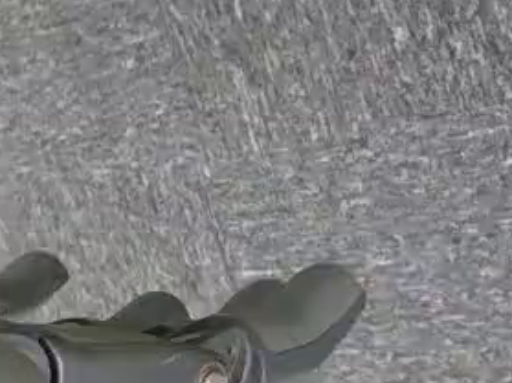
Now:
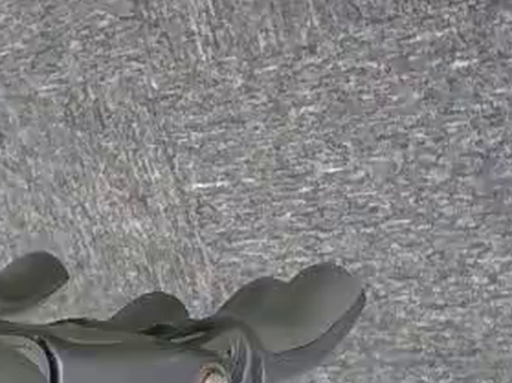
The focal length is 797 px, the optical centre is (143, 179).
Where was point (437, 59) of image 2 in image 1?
[489, 156]
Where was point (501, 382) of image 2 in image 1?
out of view
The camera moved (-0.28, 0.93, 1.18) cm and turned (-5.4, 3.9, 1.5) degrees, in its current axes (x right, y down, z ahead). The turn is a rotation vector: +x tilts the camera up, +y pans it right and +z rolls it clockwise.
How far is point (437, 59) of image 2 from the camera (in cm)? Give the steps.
Match in image 1: (489, 156)
Lens distortion: small
Without the rotation = (489, 156) rotated by (5.4, -3.9, -1.5) degrees = (427, 74)
Disparity in y = 74 - 59 = 15 px
Pixels from centre = 74 - 179 = -105 px
Depth = (focal length · move down - pixels from centre · move ahead) / disparity = (797 · 0.93 - (-105) · 1.18) / 15 = (741.21 - (-123.9)) / 15 = 865.11 / 15 = 57.7 cm
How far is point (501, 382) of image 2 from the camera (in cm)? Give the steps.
Match in image 1: out of view, so can't triangulate
Depth ≈ 63.4 cm
